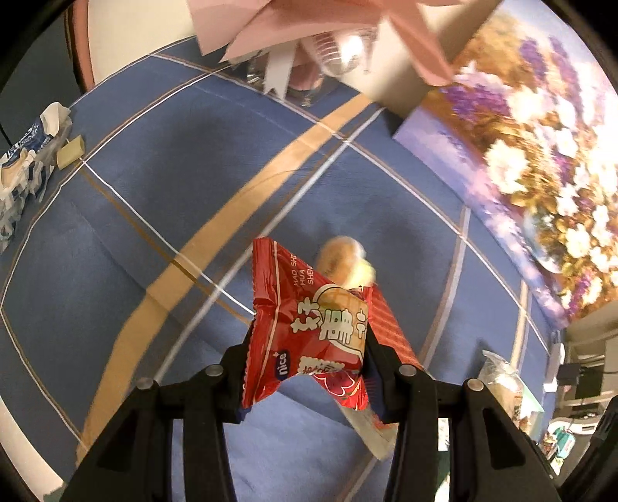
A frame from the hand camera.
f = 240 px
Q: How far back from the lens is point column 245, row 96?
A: roughly 24.8 cm
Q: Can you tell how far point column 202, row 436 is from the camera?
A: roughly 4.6 cm
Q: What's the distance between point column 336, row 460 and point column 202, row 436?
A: roughly 17.4 cm
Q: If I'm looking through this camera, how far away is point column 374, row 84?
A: roughly 30.3 cm
